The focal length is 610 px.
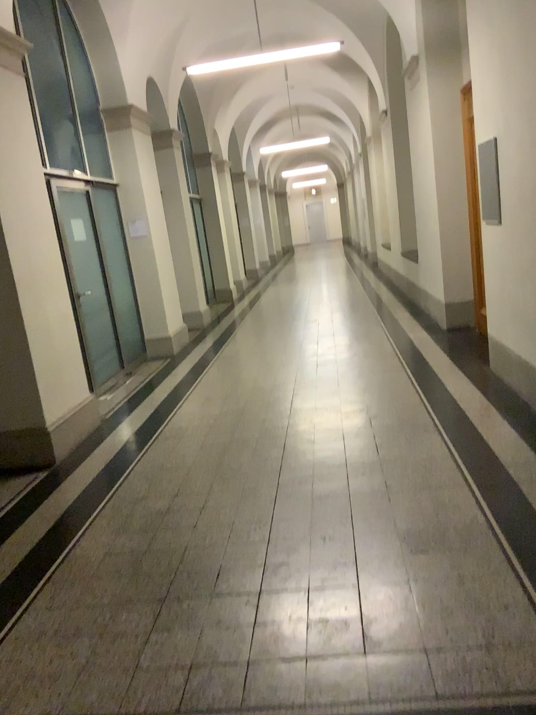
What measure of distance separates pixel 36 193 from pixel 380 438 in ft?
9.82

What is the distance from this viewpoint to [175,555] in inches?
112

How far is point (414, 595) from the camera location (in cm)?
233

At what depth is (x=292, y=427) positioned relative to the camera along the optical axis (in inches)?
174

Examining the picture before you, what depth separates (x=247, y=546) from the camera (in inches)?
112

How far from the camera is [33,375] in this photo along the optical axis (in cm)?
433

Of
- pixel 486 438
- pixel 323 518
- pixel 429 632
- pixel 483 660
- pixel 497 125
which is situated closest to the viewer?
pixel 483 660

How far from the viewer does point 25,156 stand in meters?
4.30

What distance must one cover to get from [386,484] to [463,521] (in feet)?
1.82

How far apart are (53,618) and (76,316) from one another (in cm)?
290

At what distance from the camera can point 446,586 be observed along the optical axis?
2351mm

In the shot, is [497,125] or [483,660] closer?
[483,660]

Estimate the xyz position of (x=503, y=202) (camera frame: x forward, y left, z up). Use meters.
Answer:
(4.22, -1.65, 1.08)

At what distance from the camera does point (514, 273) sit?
14.3 feet

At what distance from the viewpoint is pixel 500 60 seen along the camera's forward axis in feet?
12.3

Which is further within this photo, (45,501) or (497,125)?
(497,125)

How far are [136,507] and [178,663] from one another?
4.58ft

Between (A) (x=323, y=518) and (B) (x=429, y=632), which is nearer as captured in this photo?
(B) (x=429, y=632)

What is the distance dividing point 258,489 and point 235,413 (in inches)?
60.1

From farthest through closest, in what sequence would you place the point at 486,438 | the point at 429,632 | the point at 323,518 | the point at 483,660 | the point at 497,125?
1. the point at 497,125
2. the point at 486,438
3. the point at 323,518
4. the point at 429,632
5. the point at 483,660

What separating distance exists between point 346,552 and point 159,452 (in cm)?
194

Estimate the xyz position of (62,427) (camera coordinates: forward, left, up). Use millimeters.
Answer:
(4569, 1549, -525)

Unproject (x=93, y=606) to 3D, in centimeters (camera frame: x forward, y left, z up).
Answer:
(253, 72, -103)
